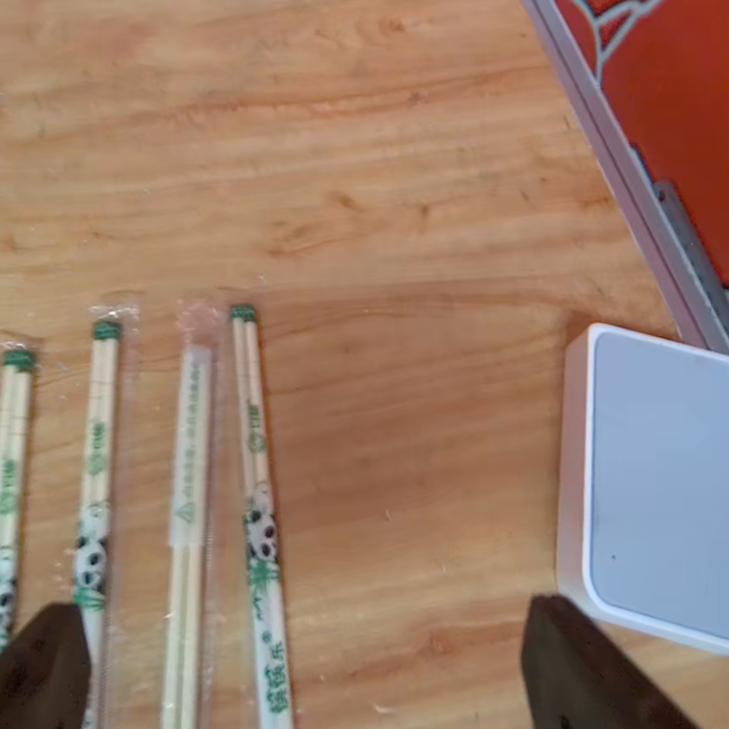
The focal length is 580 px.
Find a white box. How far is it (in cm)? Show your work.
Location: (666, 491)
Edges: (669, 638), (678, 344)
Size in pixels = sqrt((678 - 669)^2 + (638 - 344)^2) = 294 px
Real size: about 10.4 cm
Distance from the camera = focal length * real size / size in pixels = 580 * 10.4 / 294 = 20.5 cm
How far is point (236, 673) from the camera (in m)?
0.204
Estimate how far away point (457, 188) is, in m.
0.298
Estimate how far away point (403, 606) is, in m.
0.216
